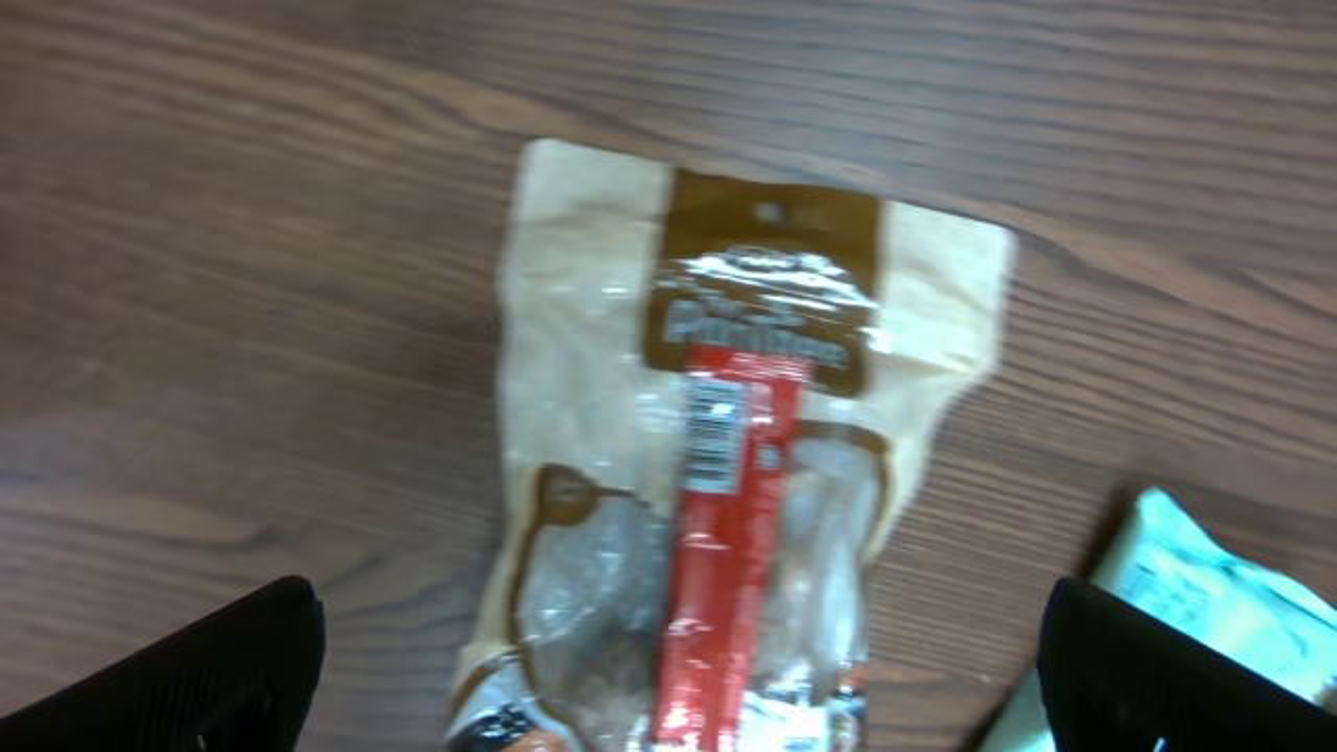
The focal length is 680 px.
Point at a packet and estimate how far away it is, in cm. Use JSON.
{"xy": [755, 324], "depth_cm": 20.0}
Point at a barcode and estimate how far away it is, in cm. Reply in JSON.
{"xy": [717, 397], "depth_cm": 19.5}
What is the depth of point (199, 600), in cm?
24.4
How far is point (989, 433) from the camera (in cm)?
23.0
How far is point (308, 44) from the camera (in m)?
0.206
